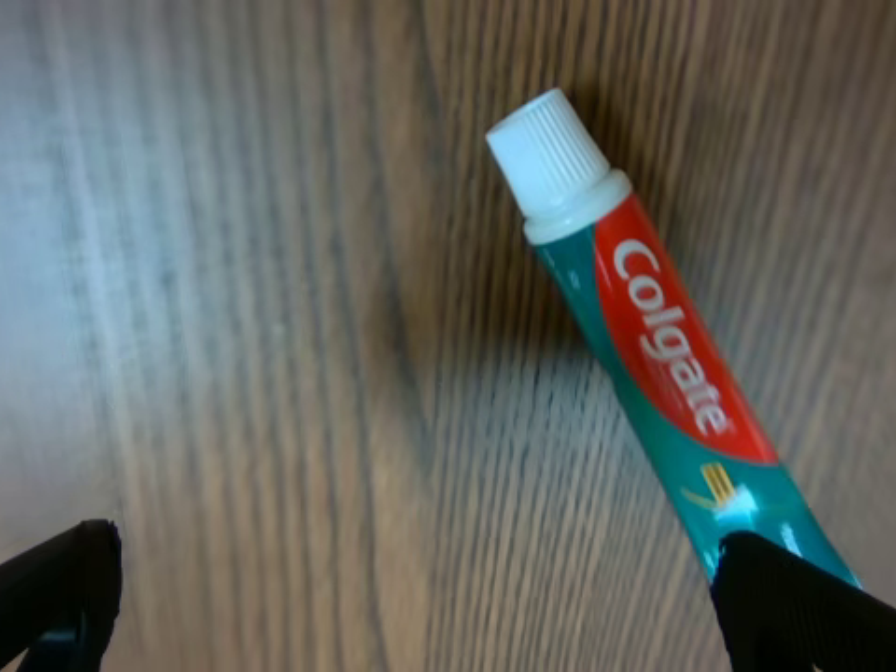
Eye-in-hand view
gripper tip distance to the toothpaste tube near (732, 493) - 7.7 centimeters
